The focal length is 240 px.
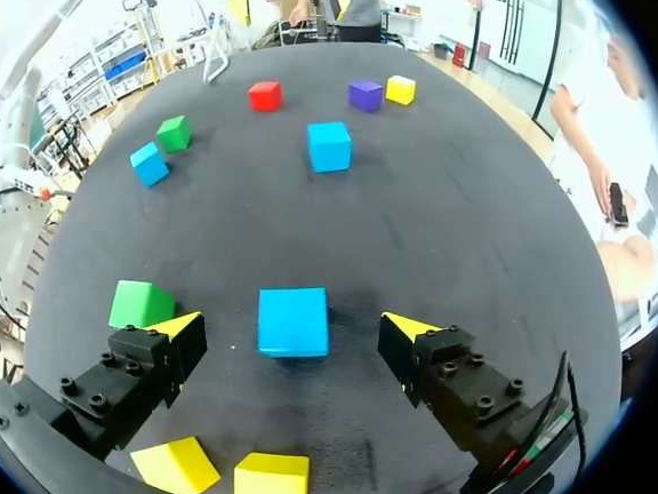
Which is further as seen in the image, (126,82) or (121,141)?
(126,82)

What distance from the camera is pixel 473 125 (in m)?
0.258

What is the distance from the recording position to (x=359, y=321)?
132mm

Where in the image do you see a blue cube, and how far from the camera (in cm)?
(291, 321), 10.2 cm

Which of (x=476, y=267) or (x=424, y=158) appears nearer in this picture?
(x=476, y=267)

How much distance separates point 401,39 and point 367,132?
184.02 inches

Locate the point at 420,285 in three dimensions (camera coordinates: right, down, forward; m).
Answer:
(0.058, 0.024, 0.144)

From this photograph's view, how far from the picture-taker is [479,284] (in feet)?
0.470

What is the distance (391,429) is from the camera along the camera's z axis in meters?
0.099

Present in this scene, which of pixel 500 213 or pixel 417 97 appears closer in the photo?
pixel 500 213

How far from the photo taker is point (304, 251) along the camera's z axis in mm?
155

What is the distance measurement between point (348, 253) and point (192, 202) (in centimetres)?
13.3

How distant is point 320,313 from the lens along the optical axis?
0.105m

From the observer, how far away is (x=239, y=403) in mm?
104

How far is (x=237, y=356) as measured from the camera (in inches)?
4.64

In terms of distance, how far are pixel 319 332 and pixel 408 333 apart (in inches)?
1.52

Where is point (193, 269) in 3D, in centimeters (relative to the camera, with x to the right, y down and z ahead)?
(-9.1, 1.6, 14.5)

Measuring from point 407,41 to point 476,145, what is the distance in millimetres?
4701
